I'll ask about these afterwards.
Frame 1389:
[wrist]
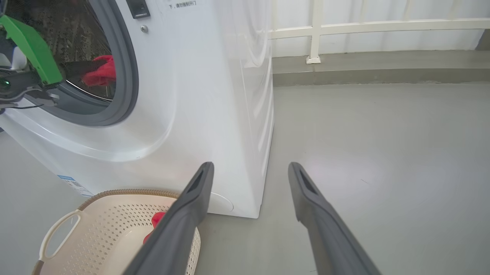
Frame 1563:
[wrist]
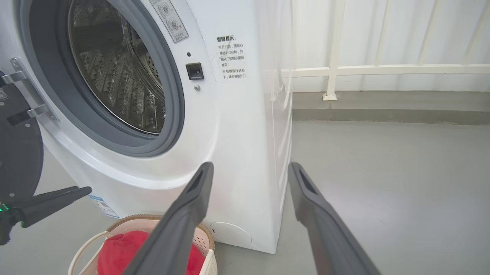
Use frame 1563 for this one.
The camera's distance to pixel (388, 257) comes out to 18.0 inches.
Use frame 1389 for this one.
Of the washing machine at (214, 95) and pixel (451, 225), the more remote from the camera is pixel (451, 225).
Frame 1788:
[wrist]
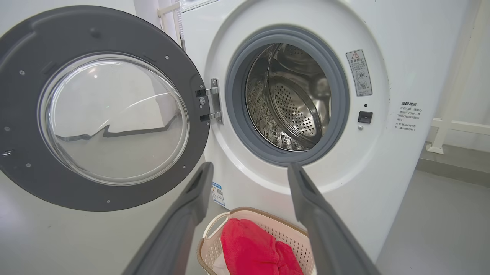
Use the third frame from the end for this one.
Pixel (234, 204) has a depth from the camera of 17.3 inches.
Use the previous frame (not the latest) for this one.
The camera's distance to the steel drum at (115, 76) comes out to 23.8 inches.
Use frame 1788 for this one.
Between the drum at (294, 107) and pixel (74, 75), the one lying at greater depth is the drum at (294, 107).
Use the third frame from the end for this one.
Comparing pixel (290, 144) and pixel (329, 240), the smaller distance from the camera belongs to pixel (329, 240).
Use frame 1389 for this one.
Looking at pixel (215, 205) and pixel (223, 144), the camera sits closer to pixel (223, 144).
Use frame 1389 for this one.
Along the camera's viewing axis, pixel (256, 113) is 15.2 inches out.
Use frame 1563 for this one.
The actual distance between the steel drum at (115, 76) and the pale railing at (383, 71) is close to 47.7 inches.
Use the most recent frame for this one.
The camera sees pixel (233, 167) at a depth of 25.2 inches.
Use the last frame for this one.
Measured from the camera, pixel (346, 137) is 15.4 inches away.
